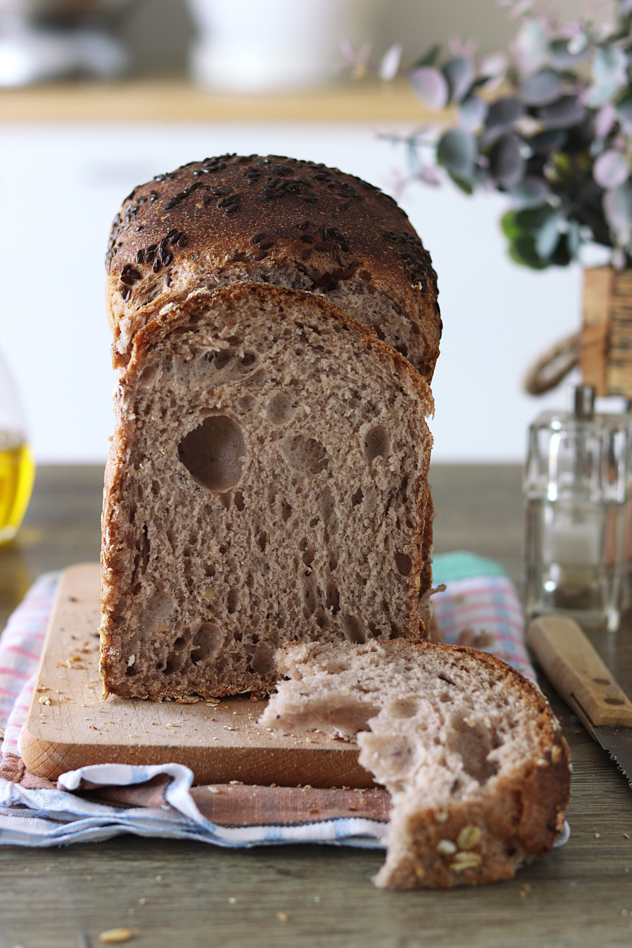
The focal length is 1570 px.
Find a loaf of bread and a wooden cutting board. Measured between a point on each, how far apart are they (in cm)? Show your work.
Loaf of bread: at (264, 425), depth ~ 53.1 cm
Wooden cutting board: at (158, 723), depth ~ 52.6 cm
Offset across the image ~ 10.6 cm
Depth offset = 53.1 - 52.6 = 0.5 cm
Straight-line distance = sqrt(offset across the image**2 + depth offset**2) = sqrt(10.6**2 + 0.5**2) = 10.6 cm
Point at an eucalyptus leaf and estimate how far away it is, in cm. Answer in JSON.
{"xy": [529, 46], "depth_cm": 65.1}
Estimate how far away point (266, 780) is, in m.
0.51
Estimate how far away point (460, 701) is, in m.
0.51
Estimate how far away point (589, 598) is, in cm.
65.0
